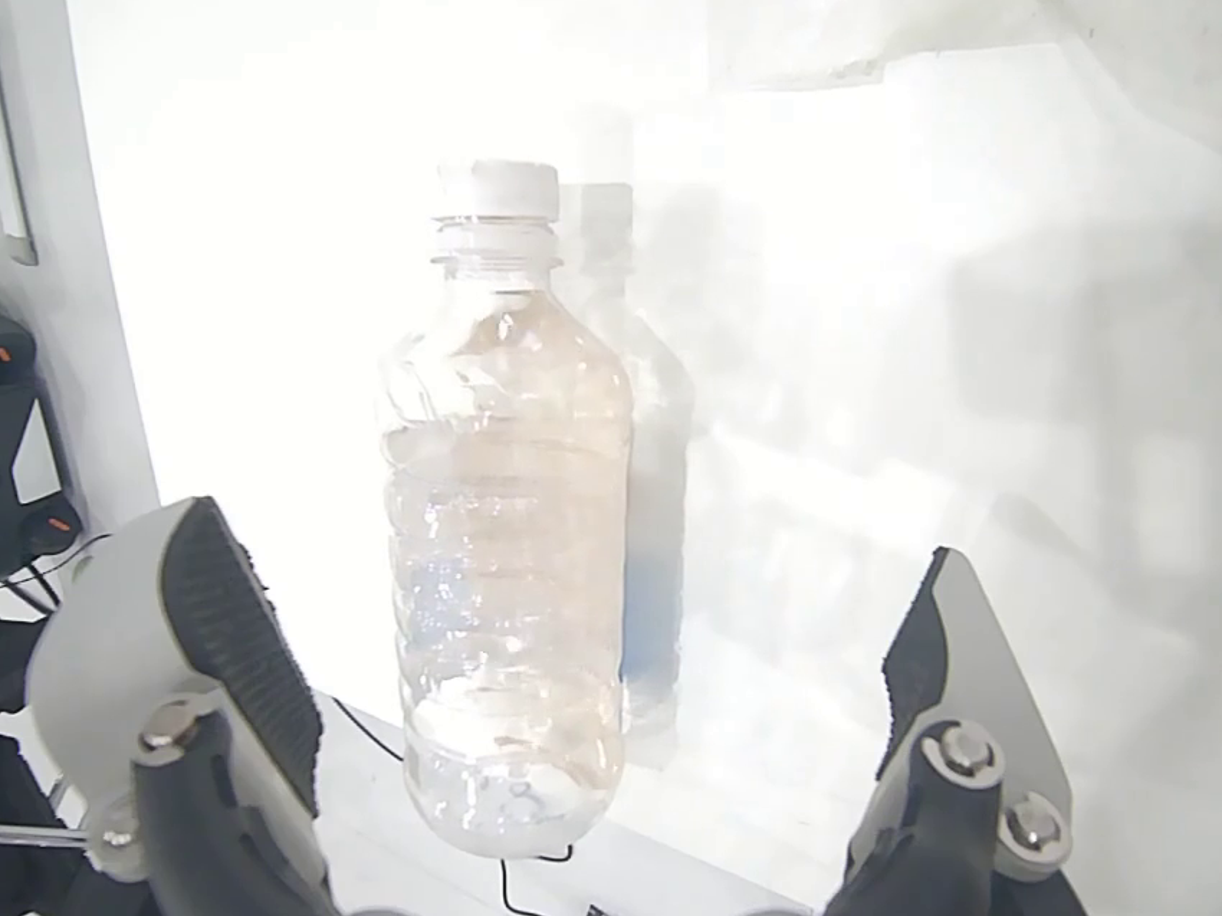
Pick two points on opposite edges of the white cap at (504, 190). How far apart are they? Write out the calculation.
Actual span ≈ 2.5 cm
Opposite edges: (444, 189), (557, 192)
Apparent span = √((557 − 444)² + (192 − 189)²) = 113 px
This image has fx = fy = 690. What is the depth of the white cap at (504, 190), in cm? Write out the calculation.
Depth = focal length × actual span / apparent span = 690 × 2.5 / 113 = 15.3 cm
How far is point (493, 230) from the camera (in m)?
0.152
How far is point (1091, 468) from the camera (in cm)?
14.3
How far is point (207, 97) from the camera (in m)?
0.234
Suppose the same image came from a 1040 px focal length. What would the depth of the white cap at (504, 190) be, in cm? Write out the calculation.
Depth = focal length × actual span / apparent span = 1040 × 2.5 / 113 = 23.0 cm
